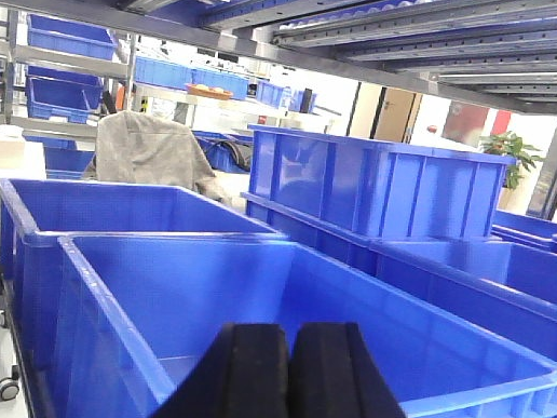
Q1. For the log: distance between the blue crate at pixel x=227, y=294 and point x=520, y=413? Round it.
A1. Roughly 41 centimetres in a straight line.

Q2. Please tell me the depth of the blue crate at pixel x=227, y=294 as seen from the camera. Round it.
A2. Around 69 centimetres.

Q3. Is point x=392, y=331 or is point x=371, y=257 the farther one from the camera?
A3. Point x=371, y=257 is deeper.

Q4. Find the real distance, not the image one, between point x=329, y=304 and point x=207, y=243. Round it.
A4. Approximately 17 centimetres.

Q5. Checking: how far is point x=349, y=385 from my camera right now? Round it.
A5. 9 centimetres, roughly.

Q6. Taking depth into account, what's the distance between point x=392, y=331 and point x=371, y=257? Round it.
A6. About 29 centimetres apart.

